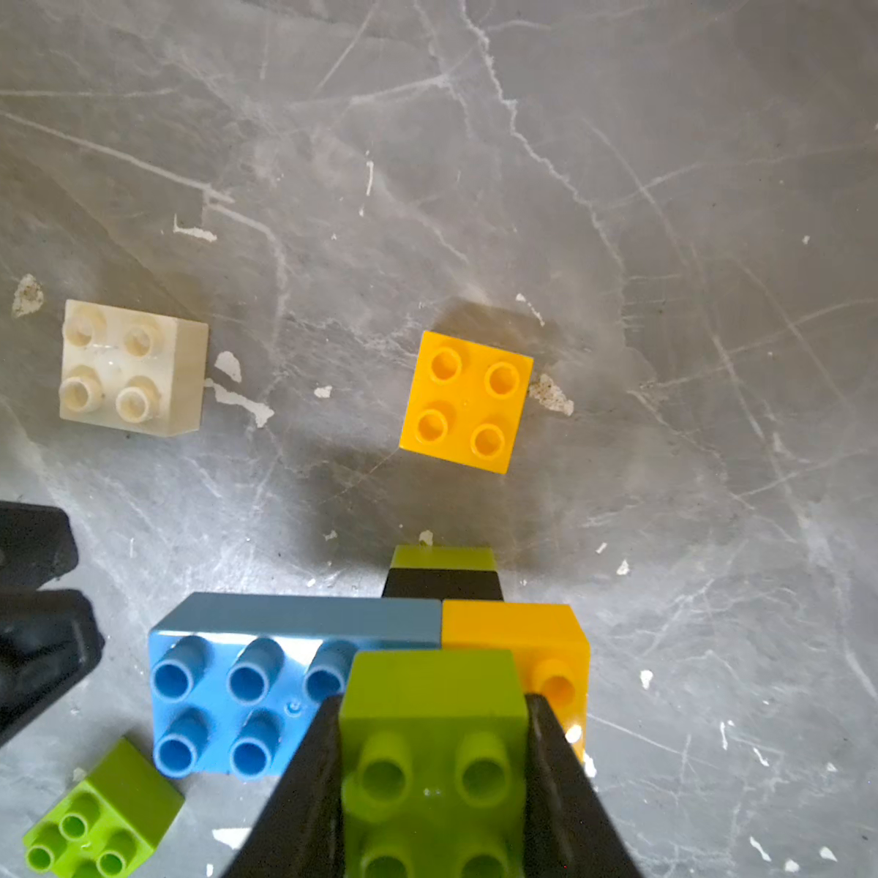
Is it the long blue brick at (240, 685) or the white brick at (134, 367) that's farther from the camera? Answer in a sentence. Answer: The white brick, it's more distant.
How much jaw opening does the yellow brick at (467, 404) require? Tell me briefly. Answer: Looks like 31 mm.
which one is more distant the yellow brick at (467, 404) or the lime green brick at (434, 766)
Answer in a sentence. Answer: The yellow brick lies farther out.
